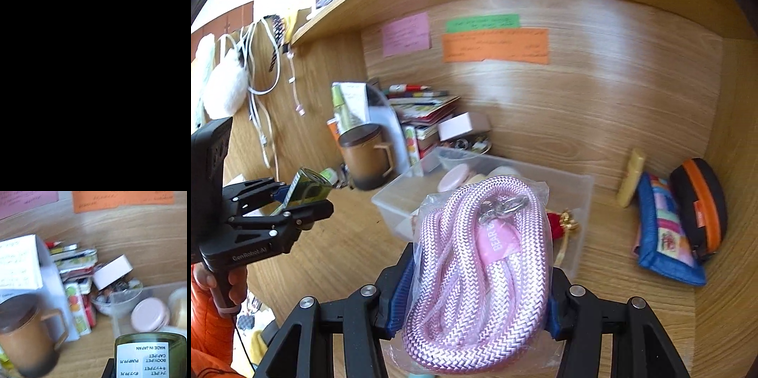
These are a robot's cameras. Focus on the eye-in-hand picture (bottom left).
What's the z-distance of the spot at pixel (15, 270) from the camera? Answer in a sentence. The camera sees the spot at pixel (15, 270) at a depth of 24.7 cm.
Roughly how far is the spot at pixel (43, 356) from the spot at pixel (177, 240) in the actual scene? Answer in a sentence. Measured point to point, the spot at pixel (43, 356) and the spot at pixel (177, 240) are 36.5 cm apart.
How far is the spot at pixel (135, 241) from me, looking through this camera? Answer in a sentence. From where the picture was taken, the spot at pixel (135, 241) is about 40.4 cm away.
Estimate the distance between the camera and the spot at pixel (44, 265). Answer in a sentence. The camera sees the spot at pixel (44, 265) at a depth of 28.2 cm.
